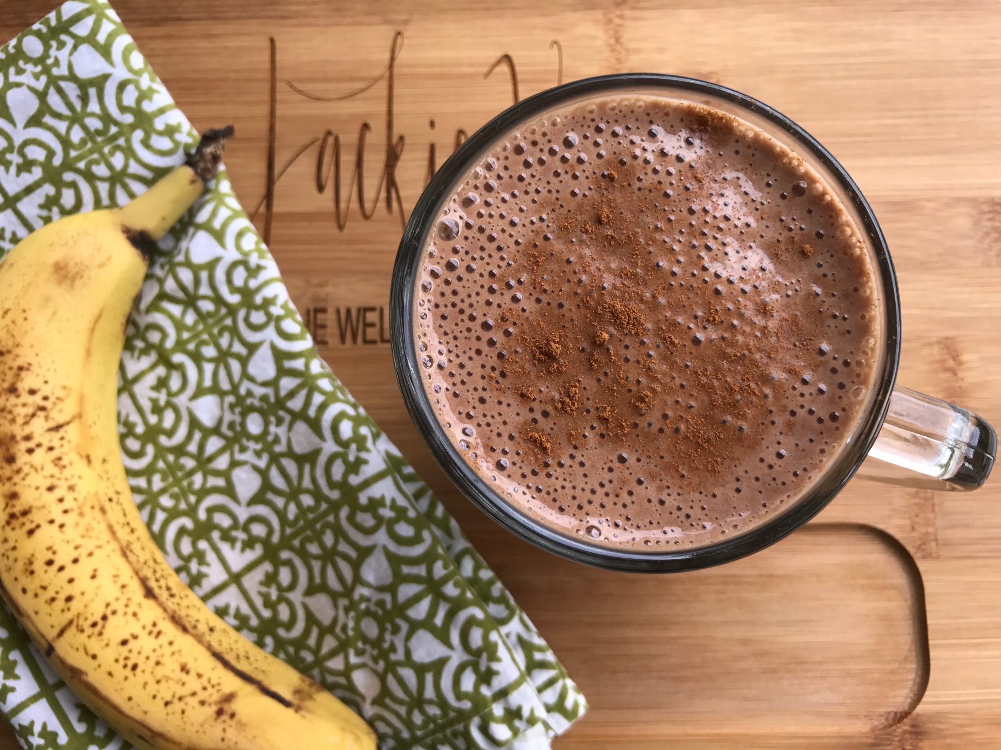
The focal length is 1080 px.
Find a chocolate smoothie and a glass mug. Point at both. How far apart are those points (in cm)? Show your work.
Chocolate smoothie: pixel (646, 324), depth ~ 20.1 cm
Glass mug: pixel (885, 418), depth ~ 20.3 cm
Offset in the image plane ~ 4.8 cm
Depth offset = 20.3 - 20.1 = 0.2 cm
Straight-line distance = sqrt(offset in the image plane**2 + depth offset**2) = sqrt(4.8**2 + 0.2**2) = 4.8 cm
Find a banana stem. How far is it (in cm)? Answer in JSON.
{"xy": [174, 191], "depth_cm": 22.1}
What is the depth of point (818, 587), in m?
0.23
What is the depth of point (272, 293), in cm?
22.6
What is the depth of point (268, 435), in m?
0.23
